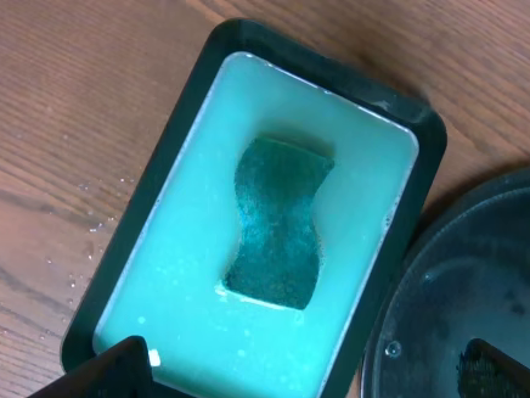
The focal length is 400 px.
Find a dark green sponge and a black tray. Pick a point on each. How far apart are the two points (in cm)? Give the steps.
Dark green sponge: pixel (282, 172), depth: about 28.4 cm
Black tray: pixel (495, 284), depth: about 32.9 cm
Gap across the image: about 19.6 cm
Depth gap = 32.9 - 28.4 = 4.5 cm
Straight-line distance = sqrt(gap across the image^2 + depth gap^2) = sqrt(19.6^2 + 4.5^2) = 20.1 cm
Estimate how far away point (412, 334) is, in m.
0.316
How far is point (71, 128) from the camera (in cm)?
29.3
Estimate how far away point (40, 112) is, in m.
0.291
